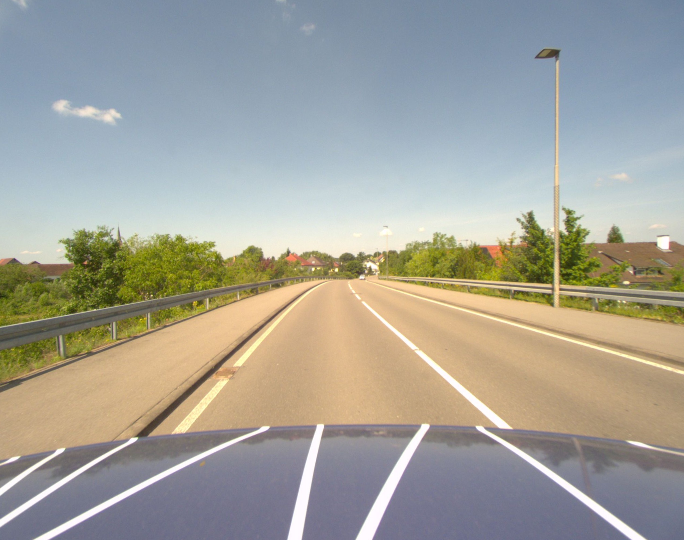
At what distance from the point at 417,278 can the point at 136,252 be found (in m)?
21.3

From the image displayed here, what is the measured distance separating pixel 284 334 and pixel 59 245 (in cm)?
1392

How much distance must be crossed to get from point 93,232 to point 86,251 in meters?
1.85

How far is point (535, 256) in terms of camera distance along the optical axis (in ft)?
45.4

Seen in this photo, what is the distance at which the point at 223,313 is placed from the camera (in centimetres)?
1107

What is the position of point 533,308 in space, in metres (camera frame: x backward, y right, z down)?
(-11.12, 6.50, 1.32)

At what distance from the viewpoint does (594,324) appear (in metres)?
8.01

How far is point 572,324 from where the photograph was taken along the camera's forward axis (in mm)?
8121

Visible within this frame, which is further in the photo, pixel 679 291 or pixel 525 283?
pixel 525 283

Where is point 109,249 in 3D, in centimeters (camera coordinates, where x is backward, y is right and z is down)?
(-1426, -1128, -97)

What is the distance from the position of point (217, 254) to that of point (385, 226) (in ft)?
111

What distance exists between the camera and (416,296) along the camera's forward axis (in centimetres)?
1758

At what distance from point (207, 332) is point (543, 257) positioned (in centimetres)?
1237

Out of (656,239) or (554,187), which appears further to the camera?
(656,239)

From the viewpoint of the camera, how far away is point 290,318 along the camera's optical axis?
10.6 metres

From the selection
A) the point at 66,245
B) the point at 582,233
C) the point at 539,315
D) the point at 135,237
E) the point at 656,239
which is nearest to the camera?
the point at 539,315

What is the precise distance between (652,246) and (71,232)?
4863 cm

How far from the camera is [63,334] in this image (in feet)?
15.8

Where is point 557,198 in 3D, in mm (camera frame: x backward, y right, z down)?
(-10232, 6679, -2238)

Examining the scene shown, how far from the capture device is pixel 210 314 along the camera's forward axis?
35.6ft

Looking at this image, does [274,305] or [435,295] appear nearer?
[274,305]

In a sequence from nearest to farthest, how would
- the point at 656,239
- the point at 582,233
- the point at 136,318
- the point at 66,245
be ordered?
the point at 136,318
the point at 582,233
the point at 66,245
the point at 656,239

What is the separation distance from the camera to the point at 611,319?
8590 mm
